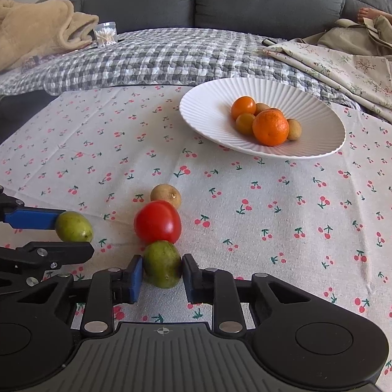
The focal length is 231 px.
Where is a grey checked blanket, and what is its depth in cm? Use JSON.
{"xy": [163, 59], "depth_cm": 40.1}
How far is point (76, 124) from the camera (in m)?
0.360
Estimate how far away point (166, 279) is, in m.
0.132
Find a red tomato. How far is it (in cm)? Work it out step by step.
Location: (157, 222)
Opposite edges: (133, 223), (180, 221)
Size in pixels = sqrt((180 - 133)^2 + (223 - 221)^2) = 47 px
Physical size ≈ 3.7 cm
Distance from the camera = focal length * physical size / size in pixels = 231 * 3.7 / 47 = 18.2 cm
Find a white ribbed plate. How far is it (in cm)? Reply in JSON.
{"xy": [203, 108], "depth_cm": 28.1}
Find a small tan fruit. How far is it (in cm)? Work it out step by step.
Location: (166, 196)
Opposite edges: (151, 190), (181, 199)
Size in pixels = sqrt((181 - 151)^2 + (199 - 190)^2) = 31 px
Physical size ≈ 2.8 cm
Distance from the camera = focal length * physical size / size in pixels = 231 * 2.8 / 31 = 20.9 cm
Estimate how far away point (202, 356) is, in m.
0.046
